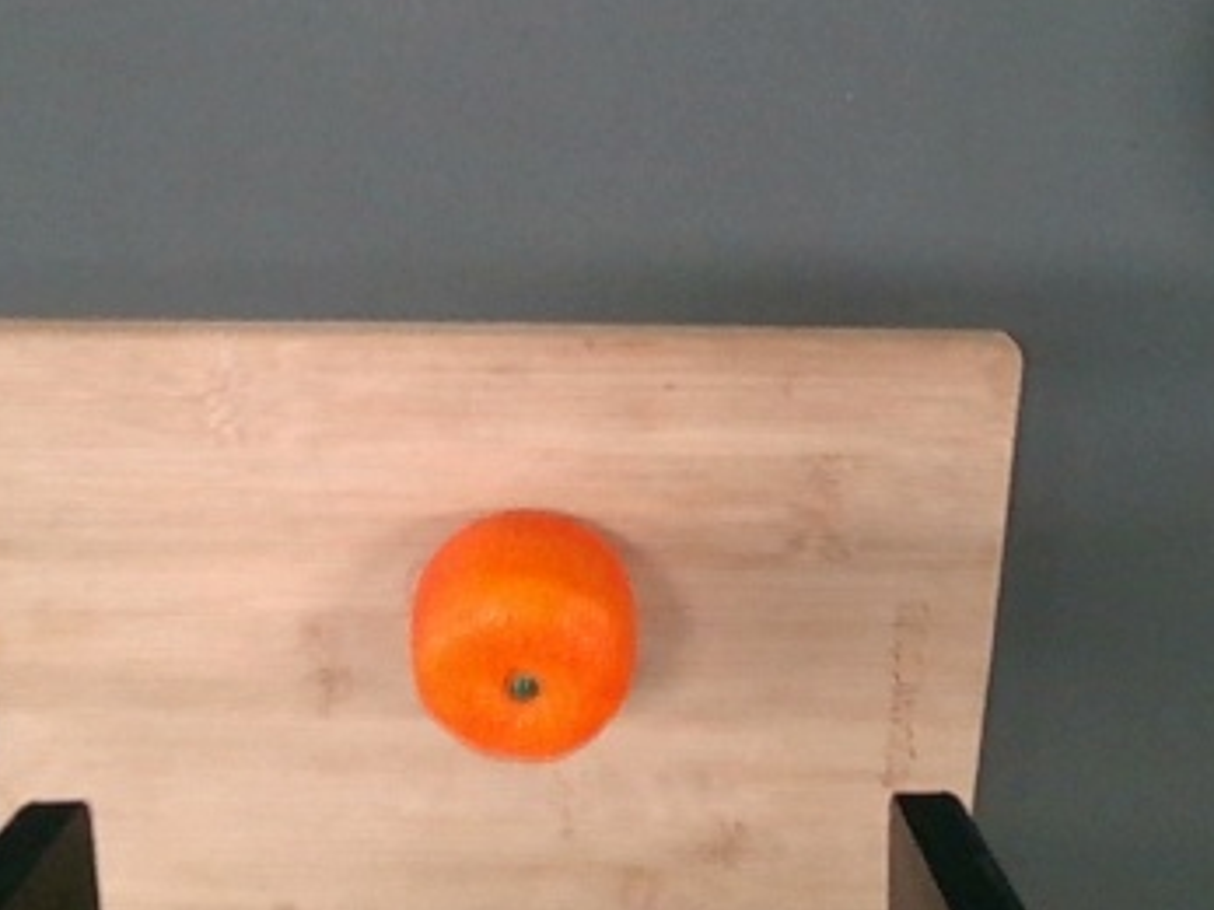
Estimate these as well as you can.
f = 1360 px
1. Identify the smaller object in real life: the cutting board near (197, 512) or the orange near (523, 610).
orange
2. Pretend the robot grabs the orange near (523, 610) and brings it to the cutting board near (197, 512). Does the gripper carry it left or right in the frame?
left
